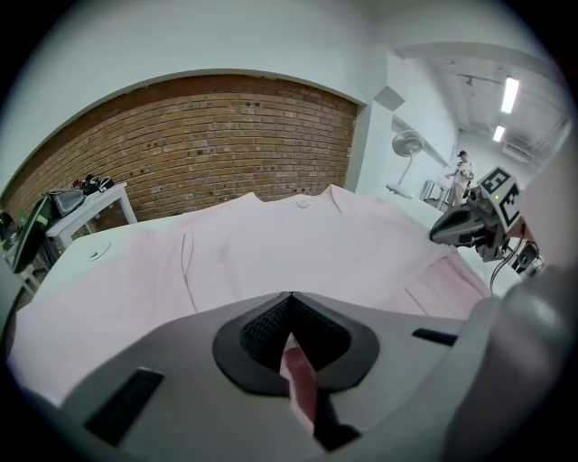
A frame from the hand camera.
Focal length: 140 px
If I'm looking through this camera, how far away is the surface at (358,147)?
=> approx. 50.1 inches
Estimate the extra distance from the camera to the surface at (361,136) compared with the surface at (295,116).
=> approx. 8.6 inches
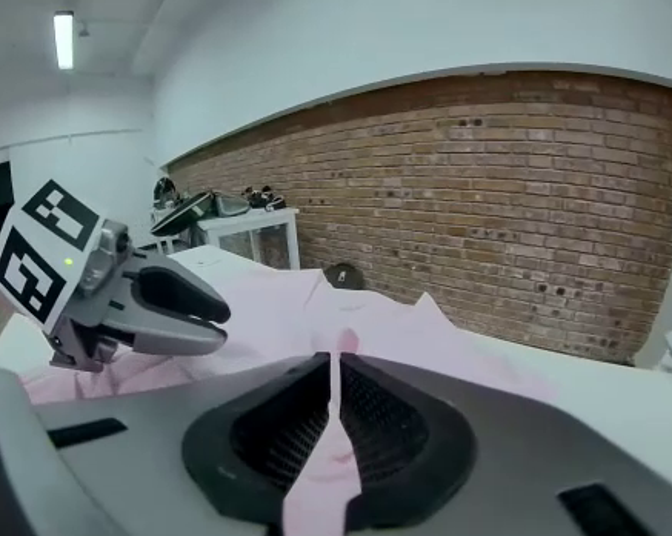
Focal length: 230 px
If I'm looking through this camera, how far away is the surface at (285,317)?
=> approx. 12.4 inches
Estimate the extra distance from the camera to the surface at (355,52) compared with the surface at (534,158).
=> approx. 5.5 inches
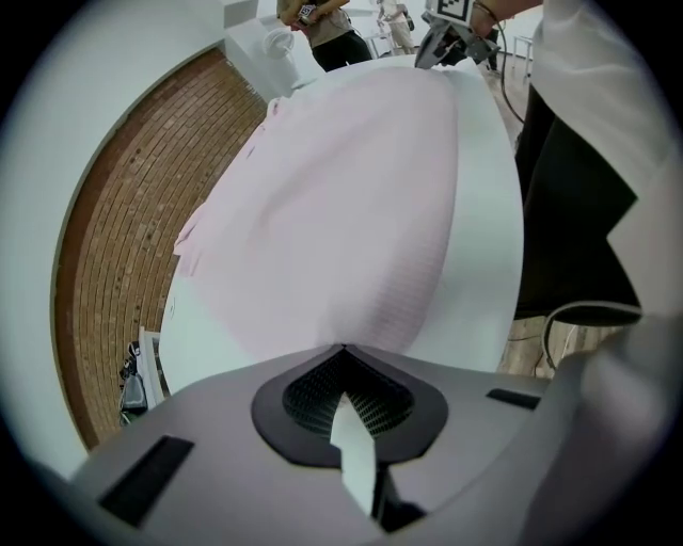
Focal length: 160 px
If I'm looking through this camera, how far away is the surface at (201,196)?
=> approx. 36.2 inches
